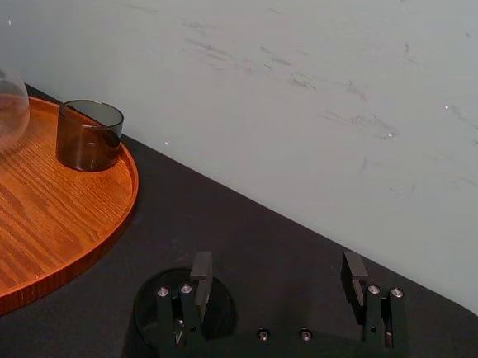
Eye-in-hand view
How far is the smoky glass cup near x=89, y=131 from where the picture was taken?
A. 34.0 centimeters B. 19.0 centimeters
A.
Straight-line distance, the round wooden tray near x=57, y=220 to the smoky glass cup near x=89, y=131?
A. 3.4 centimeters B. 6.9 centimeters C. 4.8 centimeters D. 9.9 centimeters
D.
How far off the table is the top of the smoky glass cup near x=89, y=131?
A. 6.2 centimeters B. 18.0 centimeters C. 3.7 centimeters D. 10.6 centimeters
A.
